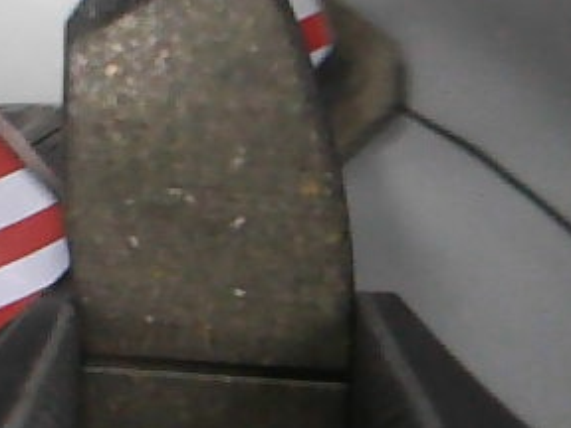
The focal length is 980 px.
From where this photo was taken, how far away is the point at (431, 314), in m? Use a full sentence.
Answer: The point at (431, 314) has a depth from the camera of 1.182 meters.
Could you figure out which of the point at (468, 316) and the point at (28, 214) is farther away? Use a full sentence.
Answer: In this photo, of the point at (468, 316) and the point at (28, 214), the more distant one is the point at (468, 316).
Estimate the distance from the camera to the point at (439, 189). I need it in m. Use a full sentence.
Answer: The depth at the point at (439, 189) is 1.252 meters.
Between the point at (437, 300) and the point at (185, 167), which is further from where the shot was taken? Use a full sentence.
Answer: Of the point at (185, 167) and the point at (437, 300), the one farther from the camera is the point at (437, 300).
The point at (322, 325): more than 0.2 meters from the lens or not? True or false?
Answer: False.
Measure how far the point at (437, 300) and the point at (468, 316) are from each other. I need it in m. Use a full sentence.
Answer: In the real scene, the point at (437, 300) and the point at (468, 316) are separated by 0.039 meters, point to point.
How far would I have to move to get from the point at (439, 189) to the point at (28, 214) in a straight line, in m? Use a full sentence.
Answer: The point at (439, 189) and the point at (28, 214) sit about 0.547 meters from each other.
